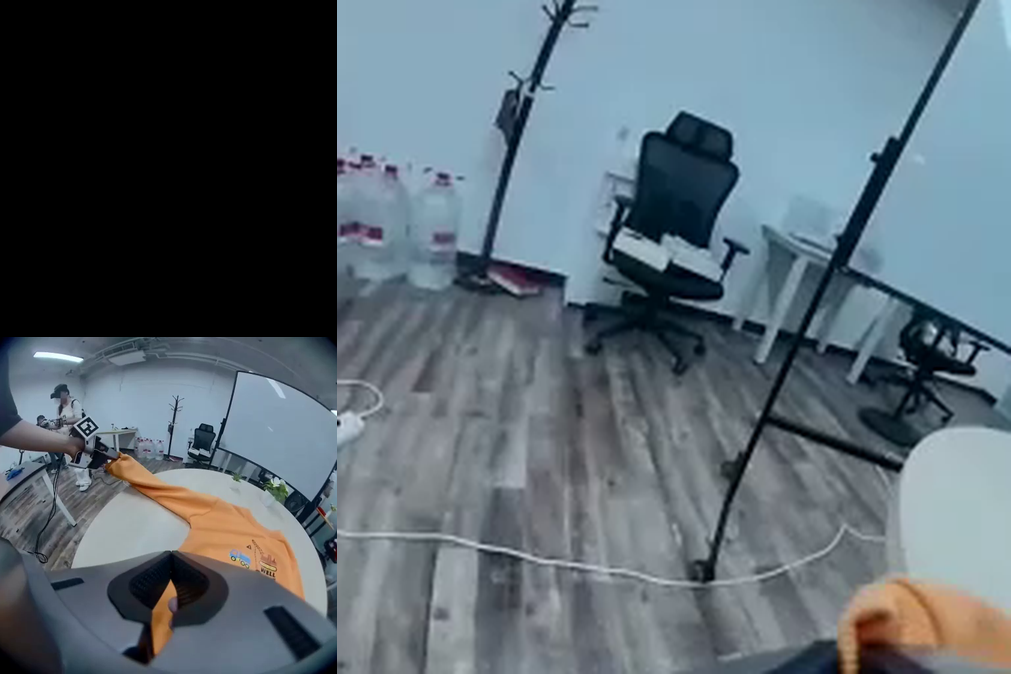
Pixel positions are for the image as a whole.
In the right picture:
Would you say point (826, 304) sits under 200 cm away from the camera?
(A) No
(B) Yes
(A)

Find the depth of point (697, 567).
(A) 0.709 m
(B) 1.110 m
(B)

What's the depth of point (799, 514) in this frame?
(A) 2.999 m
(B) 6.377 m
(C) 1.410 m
(C)

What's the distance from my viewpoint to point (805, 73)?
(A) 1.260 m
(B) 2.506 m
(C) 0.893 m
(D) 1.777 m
(B)

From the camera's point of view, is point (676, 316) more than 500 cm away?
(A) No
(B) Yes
(A)

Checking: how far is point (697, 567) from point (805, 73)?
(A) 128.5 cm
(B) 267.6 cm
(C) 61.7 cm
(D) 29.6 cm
(B)

